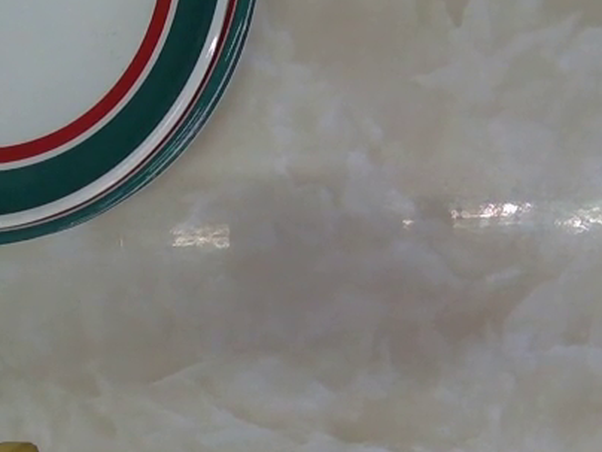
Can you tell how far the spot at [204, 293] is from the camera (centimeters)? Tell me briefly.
Looks like 22.6cm.
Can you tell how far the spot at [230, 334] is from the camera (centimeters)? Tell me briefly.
Looks like 22.7cm.
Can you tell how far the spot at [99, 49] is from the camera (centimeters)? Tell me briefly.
Looks like 21.3cm.
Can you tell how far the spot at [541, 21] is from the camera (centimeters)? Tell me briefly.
Looks like 20.5cm.
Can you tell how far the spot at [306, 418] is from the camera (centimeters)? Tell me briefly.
Looks like 22.9cm.
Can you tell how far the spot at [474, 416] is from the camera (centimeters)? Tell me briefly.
Looks like 22.4cm.
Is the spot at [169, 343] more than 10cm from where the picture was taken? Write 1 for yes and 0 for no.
1
